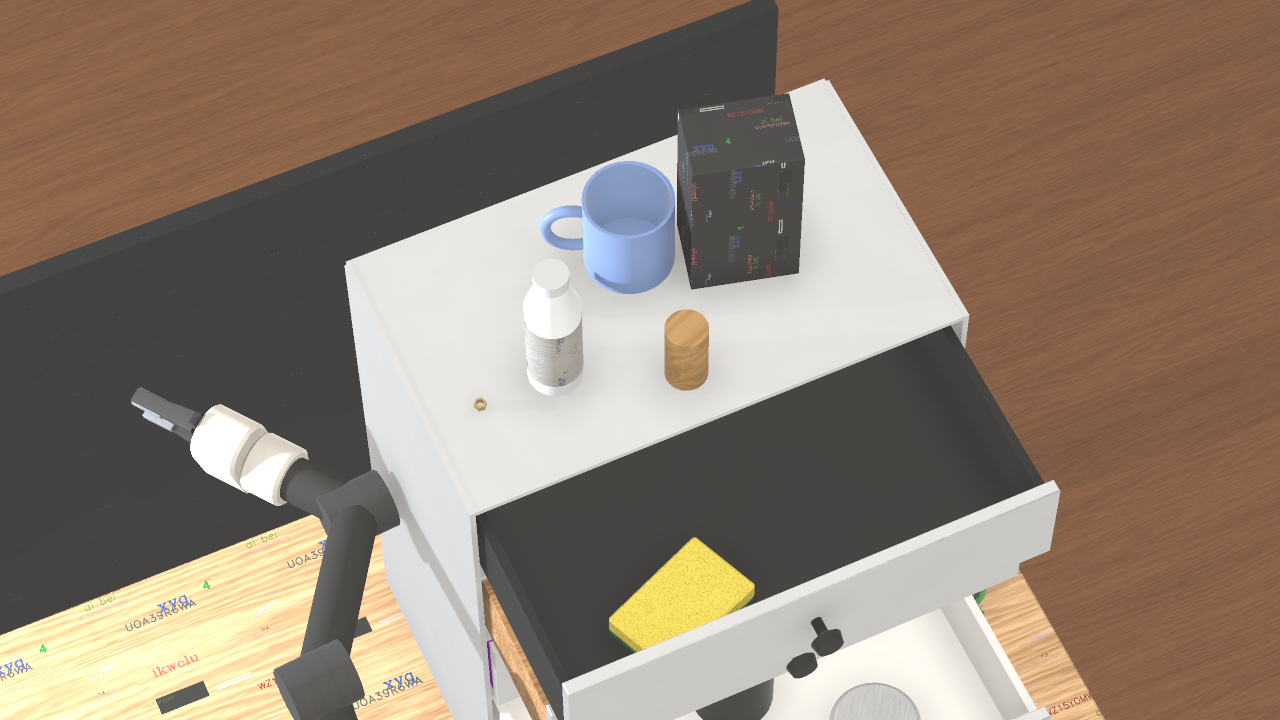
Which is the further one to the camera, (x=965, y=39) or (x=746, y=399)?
(x=965, y=39)

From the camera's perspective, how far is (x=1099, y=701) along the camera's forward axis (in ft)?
15.506

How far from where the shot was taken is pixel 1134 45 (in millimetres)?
5250

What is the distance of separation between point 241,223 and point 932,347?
0.811 meters

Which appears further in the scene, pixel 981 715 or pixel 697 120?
pixel 981 715

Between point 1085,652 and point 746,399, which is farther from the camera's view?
point 1085,652

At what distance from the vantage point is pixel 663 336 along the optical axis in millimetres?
3238

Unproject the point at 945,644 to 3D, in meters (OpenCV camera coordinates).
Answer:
(0.288, 0.268, 3.588)

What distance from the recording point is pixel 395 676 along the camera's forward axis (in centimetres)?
370.9

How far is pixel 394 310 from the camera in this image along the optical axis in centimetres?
325.4

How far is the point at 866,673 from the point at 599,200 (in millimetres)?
588

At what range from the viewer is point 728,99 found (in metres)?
3.984

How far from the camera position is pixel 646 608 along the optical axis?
125.93 inches

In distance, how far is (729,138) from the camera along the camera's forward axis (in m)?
3.133

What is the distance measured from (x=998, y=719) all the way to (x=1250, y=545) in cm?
137.0

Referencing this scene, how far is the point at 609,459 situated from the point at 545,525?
0.123m

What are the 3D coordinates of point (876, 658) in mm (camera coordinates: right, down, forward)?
(222, 280, 3580)
